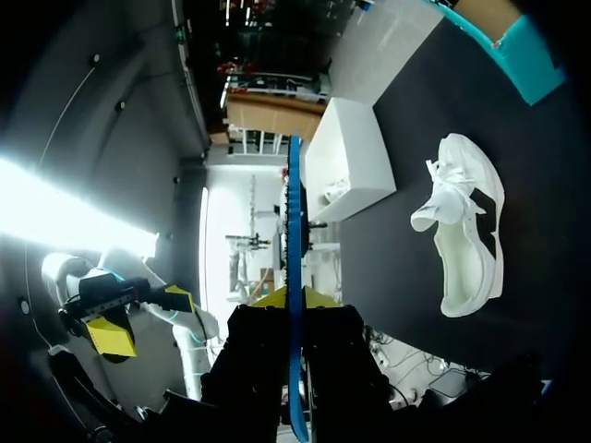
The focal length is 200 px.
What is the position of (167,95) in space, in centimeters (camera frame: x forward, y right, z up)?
(243.6, -234.1, 221.5)

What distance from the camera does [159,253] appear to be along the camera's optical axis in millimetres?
3400

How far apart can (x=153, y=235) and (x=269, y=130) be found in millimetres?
2720

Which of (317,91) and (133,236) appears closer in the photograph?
(133,236)

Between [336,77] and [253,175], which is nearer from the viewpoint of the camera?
[336,77]

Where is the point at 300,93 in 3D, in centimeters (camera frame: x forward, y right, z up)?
(284.2, 6.0, 210.8)

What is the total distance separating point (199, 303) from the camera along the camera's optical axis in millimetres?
4014

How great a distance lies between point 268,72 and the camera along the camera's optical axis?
2.65 meters

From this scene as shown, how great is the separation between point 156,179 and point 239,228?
7.369ft

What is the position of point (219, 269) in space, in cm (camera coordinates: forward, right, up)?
(427.4, -184.3, -123.7)

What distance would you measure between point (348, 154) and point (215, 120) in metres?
4.91

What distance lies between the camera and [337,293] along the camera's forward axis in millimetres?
2417

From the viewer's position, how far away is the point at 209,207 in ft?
14.88

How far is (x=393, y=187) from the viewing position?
462mm

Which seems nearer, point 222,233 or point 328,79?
point 328,79

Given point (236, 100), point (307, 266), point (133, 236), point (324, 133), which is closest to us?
point (324, 133)

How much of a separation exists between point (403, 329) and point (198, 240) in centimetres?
476.8

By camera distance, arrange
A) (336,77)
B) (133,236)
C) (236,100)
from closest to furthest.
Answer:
(133,236)
(336,77)
(236,100)

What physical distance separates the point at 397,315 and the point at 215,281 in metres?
4.54

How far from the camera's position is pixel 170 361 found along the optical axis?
2794mm

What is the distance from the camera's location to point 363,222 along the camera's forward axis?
0.64 metres

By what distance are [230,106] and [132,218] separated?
2.53 meters

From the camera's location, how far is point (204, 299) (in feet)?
13.25
